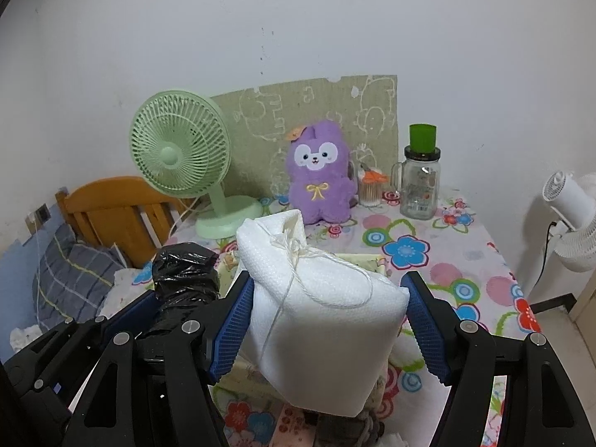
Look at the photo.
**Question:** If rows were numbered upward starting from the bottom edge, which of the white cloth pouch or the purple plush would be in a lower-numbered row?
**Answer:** the white cloth pouch

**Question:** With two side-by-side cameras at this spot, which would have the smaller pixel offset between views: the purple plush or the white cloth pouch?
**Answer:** the purple plush

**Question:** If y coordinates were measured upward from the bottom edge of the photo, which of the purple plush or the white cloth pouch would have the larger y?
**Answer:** the purple plush

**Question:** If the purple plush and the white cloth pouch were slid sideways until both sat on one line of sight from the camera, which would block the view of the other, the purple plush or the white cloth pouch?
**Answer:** the white cloth pouch

